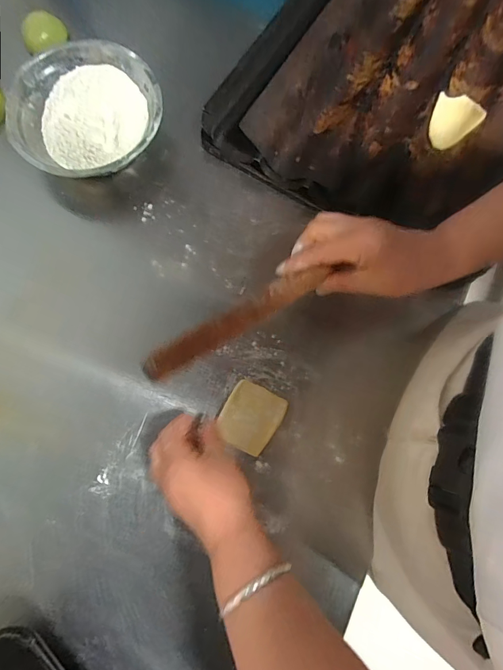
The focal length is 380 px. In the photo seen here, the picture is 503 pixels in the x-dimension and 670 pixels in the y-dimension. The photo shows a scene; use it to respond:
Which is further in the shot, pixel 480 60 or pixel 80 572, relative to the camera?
pixel 480 60

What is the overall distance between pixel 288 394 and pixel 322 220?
7.74 inches

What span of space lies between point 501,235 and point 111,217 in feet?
1.543

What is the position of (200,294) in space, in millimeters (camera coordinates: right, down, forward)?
(-64, -50, 476)

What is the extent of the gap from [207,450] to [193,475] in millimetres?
33

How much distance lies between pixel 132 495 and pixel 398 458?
0.281m

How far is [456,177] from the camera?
48.8 cm

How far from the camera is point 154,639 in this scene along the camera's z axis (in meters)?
0.387

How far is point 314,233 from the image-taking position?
1.207 feet

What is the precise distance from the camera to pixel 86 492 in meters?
0.417

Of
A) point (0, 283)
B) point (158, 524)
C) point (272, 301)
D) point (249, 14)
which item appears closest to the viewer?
point (272, 301)

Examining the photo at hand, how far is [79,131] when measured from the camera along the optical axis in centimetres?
48.8

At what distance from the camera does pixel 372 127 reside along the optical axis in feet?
1.673

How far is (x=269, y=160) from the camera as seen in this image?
1.619ft

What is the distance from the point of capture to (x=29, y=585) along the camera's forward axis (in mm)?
388

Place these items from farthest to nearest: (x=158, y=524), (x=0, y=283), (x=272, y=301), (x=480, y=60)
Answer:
(x=0, y=283)
(x=480, y=60)
(x=158, y=524)
(x=272, y=301)

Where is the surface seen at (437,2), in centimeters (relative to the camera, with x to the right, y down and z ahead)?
(25.9, -46.3, 54.5)

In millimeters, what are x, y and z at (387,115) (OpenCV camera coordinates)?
(184, -296, 524)

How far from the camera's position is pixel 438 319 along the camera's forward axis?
48.9 cm

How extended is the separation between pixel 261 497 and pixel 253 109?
1.490 ft

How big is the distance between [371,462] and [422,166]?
1.231 feet

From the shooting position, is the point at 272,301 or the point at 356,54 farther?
the point at 356,54

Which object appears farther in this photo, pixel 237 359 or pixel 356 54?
pixel 356 54
